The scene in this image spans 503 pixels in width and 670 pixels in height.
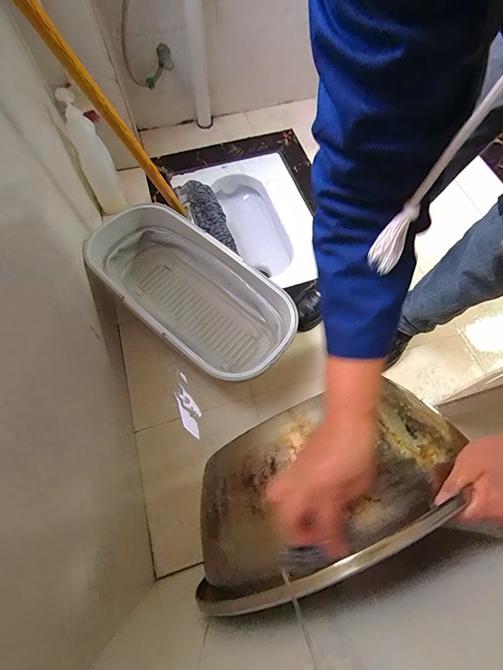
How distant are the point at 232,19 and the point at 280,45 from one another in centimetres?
25.9

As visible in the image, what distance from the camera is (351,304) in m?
0.29

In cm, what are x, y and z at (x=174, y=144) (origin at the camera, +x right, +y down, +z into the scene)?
(-28.3, -70.1, 113.4)

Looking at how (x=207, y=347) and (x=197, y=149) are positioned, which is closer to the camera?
(x=207, y=347)

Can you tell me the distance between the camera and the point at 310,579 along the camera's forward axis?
27.2cm

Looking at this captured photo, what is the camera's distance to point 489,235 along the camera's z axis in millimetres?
471

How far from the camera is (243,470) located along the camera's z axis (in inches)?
14.50

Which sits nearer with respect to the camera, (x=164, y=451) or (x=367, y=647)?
(x=367, y=647)

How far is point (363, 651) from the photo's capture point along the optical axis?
23.7 cm

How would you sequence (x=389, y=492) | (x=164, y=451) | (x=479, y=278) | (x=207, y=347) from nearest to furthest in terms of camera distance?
(x=389, y=492)
(x=479, y=278)
(x=164, y=451)
(x=207, y=347)

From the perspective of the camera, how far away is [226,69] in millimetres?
1055

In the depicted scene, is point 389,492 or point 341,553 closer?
point 341,553

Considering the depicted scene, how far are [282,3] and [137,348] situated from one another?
1225mm

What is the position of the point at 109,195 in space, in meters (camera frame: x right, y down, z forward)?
(-0.466, -0.457, 1.010)

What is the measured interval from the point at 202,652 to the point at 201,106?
141.9 centimetres

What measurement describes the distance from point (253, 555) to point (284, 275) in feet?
2.58

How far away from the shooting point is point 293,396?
789 millimetres

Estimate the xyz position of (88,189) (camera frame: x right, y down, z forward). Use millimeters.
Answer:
(-478, -428, 907)

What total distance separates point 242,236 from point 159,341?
2.102 ft

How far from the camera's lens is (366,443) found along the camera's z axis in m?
0.28

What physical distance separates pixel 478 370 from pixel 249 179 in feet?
3.10

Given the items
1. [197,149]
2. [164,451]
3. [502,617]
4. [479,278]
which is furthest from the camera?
[197,149]

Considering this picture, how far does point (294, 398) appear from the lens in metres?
0.79
